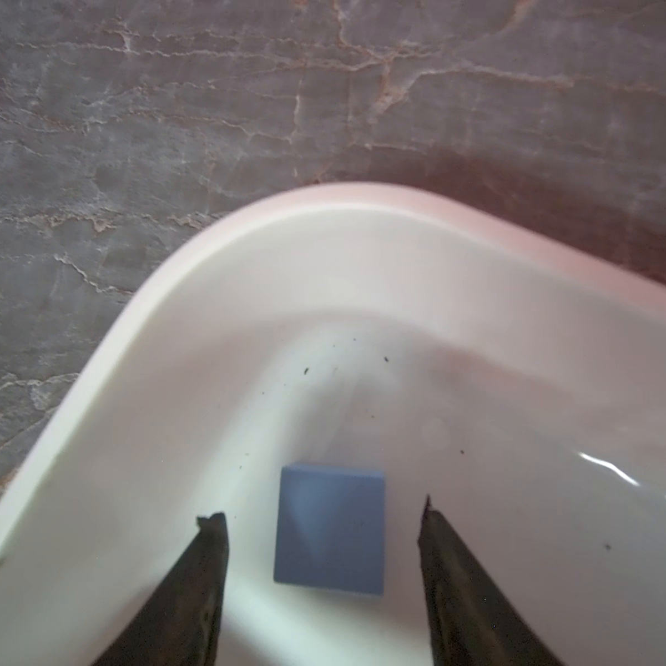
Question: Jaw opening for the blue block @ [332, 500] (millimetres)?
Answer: 29 mm.

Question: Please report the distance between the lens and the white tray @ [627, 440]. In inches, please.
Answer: 3.9 in.

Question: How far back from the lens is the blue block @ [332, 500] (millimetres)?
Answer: 104 mm.

